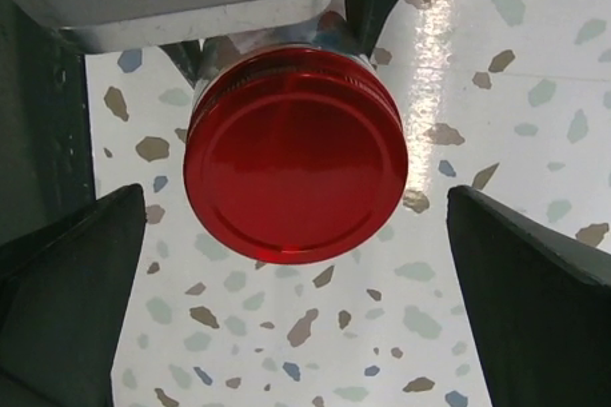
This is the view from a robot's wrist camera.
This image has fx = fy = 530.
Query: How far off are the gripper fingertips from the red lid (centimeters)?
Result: 1.3 centimeters.
